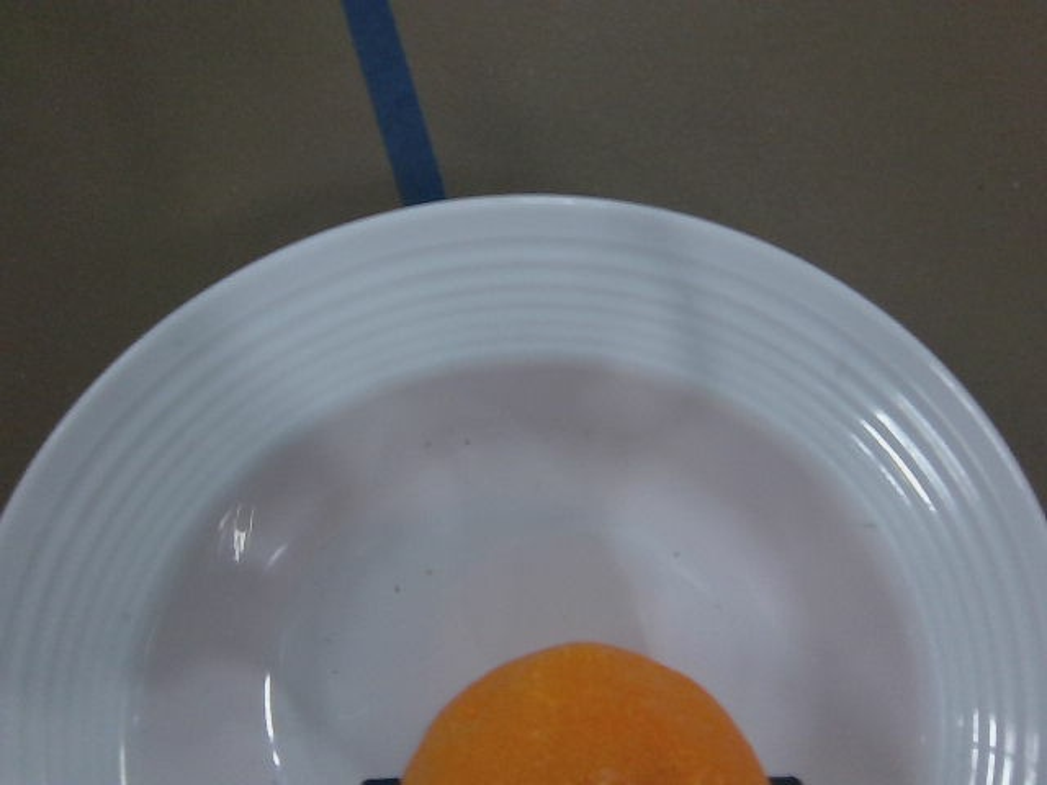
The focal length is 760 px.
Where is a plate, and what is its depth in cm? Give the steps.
Location: (540, 327)
Edge pixels: (17, 490), (1029, 490)
Apparent size = 1029 − 17 = 1012 px
Actual size ≈ 19.0 cm
Distance from the camera = focal length × actual size ÷ apparent size = 760 × 19.0 ÷ 1012 = 14.3 cm
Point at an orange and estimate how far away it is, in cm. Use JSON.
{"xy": [581, 720], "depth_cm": 13.5}
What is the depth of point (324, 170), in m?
0.165
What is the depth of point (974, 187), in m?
0.172
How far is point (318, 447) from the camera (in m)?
0.155
